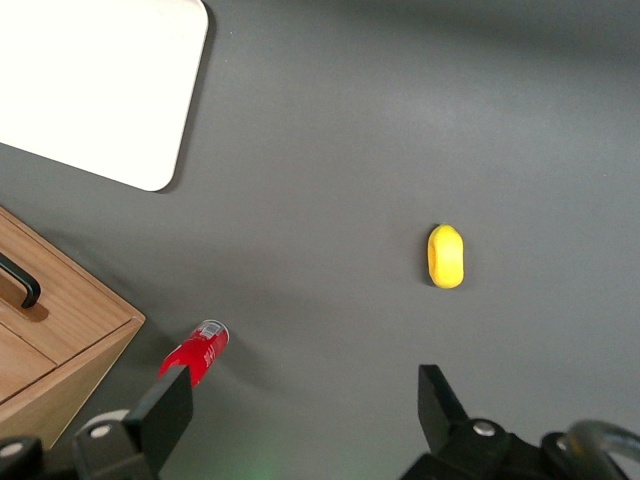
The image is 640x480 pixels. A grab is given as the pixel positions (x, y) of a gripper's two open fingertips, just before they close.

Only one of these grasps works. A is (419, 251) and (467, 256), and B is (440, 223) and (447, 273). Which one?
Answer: A

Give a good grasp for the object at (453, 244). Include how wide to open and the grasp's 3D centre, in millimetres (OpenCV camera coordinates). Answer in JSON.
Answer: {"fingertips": [[421, 255], [465, 255]], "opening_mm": 58, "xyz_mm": [159, 20, 516]}

